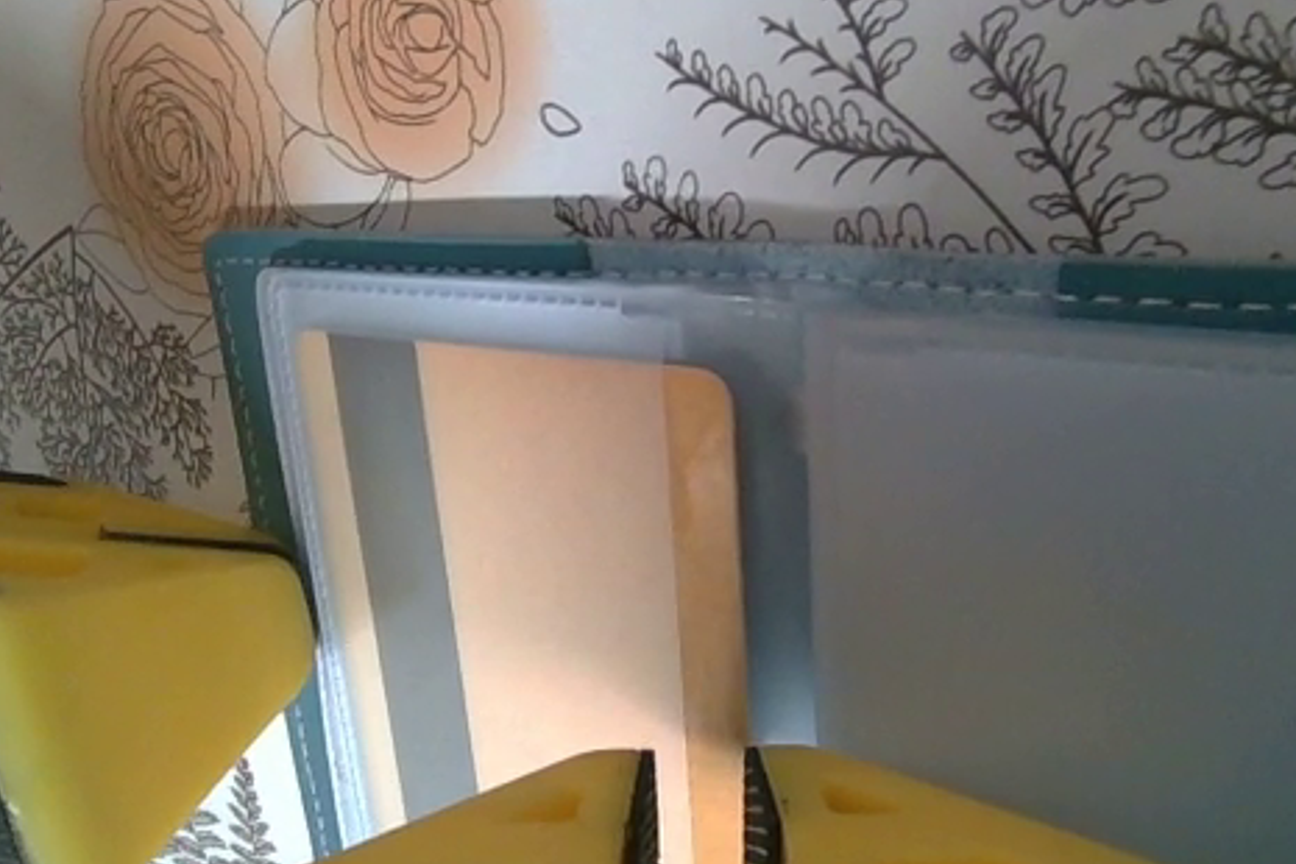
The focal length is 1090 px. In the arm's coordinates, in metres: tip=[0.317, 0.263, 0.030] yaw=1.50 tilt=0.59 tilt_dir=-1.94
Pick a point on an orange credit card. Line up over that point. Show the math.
Orange credit card: at (544, 553)
Going straight down, the gripper lands at: (715, 782)
Offset right in the image ≈ -0.019 m
Offset up in the image ≈ 0.018 m
Image right, in the arm's axes = (cos(yaw), sin(yaw)) = (cos(1.50), sin(1.50)) = (0.071, 0.997)
Image up, in the arm's axes = (-sin(yaw), cos(yaw)) = (-0.997, 0.071)
Move = offset right × image right + offset up × image up = -0.019 × (0.071, 0.997) + 0.018 × (-0.997, 0.071) = (-0.019, -0.018) m
Target = tip + move = (0.317, 0.263) + (-0.019, -0.018) = (0.298, 0.245) m
Distance to move = √((-0.019)² + (-0.018)²) = 0.026 m
Lined up to begin with (within 0.02 m)? 0.026 ≥ 0.02, so no
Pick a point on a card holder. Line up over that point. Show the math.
Card holder: at (1183, 553)
Going straight down, the gripper lands at: (715, 782)
Offset right in the image ≈ 0.035 m
Offset up in the image ≈ 0.032 m
Image right, in the arm's axes = (cos(yaw), sin(yaw)) = (cos(1.50), sin(1.50)) = (0.071, 0.997)
Image up, in the arm's axes = (-sin(yaw), cos(yaw)) = (-0.997, 0.071)
Move = offset right × image right + offset up × image up = 0.035 × (0.071, 0.997) + 0.032 × (-0.997, 0.071) = (-0.029, 0.037) m
Target = tip + move = (0.317, 0.263) + (-0.029, 0.037) = (0.288, 0.300) m
Distance to move = √((-0.029)² + 0.037²) = 0.047 m
Lined up to begin with (within 0.02 m)? 0.047 ≥ 0.02, so no
